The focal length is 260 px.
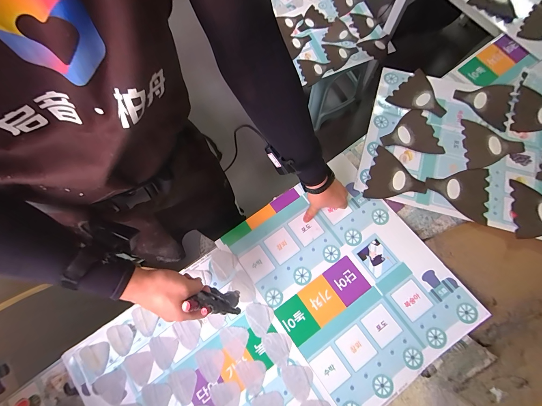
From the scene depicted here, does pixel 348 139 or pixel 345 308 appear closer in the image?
pixel 345 308

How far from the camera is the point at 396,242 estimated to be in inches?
22.88

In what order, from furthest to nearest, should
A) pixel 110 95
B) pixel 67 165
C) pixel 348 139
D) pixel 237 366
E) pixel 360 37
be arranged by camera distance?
pixel 348 139 > pixel 360 37 > pixel 237 366 > pixel 67 165 > pixel 110 95

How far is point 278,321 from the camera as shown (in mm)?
539

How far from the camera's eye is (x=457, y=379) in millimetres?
463

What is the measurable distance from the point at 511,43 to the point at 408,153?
0.53 meters

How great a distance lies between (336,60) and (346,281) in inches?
38.00

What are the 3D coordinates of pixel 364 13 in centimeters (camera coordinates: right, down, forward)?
(44.8, -90.3, 121.7)

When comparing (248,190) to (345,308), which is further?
(248,190)

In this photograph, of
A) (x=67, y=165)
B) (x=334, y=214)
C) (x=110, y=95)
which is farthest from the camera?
(x=334, y=214)

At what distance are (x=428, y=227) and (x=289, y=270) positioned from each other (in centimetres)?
34.0

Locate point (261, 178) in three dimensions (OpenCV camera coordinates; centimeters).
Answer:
(-4.7, -12.8, 130.7)

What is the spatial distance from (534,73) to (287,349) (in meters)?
1.00

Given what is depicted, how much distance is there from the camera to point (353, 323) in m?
0.53

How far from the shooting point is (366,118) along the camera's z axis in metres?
1.49

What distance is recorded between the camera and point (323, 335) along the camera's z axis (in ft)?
1.73

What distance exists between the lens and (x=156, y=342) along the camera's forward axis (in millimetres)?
526

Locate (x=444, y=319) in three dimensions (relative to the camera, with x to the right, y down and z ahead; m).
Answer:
(0.360, 0.241, 0.528)

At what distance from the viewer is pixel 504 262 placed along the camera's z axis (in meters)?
0.57

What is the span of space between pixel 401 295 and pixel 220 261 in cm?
40.1

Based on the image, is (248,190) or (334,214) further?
(248,190)

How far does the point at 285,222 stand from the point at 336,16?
1.11 metres

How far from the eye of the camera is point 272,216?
1.993 ft
